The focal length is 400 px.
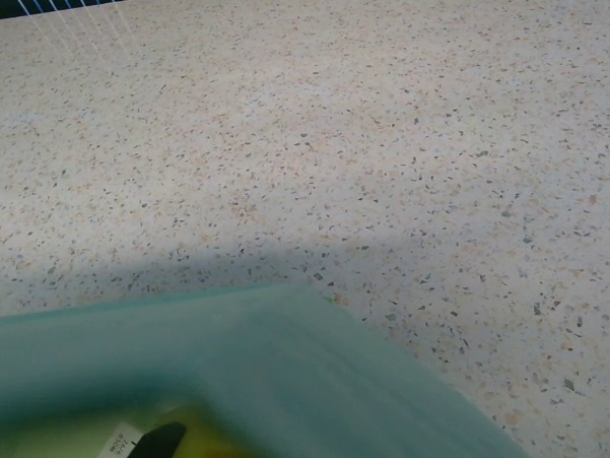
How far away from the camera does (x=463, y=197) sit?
213mm

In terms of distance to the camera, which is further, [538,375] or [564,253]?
[564,253]

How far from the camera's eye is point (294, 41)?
333 millimetres

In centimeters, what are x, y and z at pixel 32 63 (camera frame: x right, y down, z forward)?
(-26.5, -16.1, 38.2)

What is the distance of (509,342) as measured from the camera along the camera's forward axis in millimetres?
165

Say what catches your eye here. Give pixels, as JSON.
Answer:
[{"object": "box", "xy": [281, 383]}]

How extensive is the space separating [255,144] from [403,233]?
11.6cm

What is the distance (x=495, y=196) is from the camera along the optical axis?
210 mm

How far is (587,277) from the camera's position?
0.581ft

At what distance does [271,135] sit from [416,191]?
0.104 metres

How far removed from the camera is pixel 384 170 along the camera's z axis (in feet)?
0.763

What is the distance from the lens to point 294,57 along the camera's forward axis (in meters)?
0.318

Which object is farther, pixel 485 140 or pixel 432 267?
pixel 485 140

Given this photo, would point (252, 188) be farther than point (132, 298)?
Yes

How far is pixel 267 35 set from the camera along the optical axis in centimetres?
34.5

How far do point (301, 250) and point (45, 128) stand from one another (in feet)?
0.810

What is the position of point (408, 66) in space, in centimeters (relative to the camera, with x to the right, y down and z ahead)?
(7.5, -11.8, 28.9)

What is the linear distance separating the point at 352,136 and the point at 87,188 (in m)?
0.178
